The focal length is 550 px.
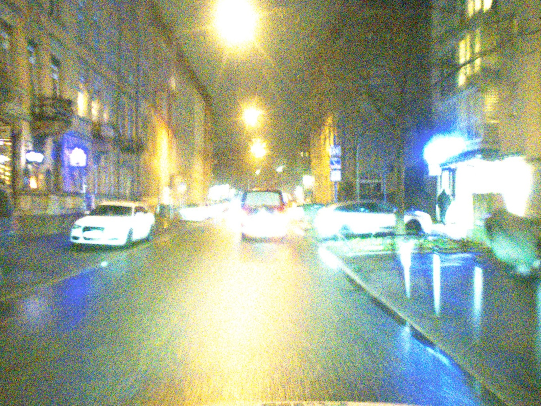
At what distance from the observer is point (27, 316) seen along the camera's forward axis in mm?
7478

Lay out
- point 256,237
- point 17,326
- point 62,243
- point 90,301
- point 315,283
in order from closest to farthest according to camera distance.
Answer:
point 17,326 < point 90,301 < point 315,283 < point 62,243 < point 256,237

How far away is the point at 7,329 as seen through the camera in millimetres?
6730

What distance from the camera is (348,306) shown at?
8.34 m

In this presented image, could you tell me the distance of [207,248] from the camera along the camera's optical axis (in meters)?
17.7

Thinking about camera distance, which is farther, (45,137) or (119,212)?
(45,137)

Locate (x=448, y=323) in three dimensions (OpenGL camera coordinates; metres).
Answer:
(2.32, -1.50, -7.12)

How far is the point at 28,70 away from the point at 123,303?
1584 centimetres

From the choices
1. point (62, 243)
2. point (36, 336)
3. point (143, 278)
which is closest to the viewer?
point (36, 336)

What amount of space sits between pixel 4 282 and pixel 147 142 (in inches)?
1362

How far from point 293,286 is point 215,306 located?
8.07 ft

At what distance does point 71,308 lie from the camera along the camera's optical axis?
8037 mm

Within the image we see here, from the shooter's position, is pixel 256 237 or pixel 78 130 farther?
pixel 78 130

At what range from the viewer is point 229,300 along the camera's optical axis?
861cm

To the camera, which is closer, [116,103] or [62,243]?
[62,243]

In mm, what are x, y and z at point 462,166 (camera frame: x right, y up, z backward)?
(9817, 1758, -27862)

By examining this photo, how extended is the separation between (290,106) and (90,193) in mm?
14745

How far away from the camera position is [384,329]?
6.87 metres

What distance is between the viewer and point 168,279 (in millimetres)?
11017

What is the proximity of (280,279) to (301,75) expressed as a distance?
257 inches

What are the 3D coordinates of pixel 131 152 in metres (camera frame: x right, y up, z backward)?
(-8.83, 3.05, -34.77)

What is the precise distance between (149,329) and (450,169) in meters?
27.3

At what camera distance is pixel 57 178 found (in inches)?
976
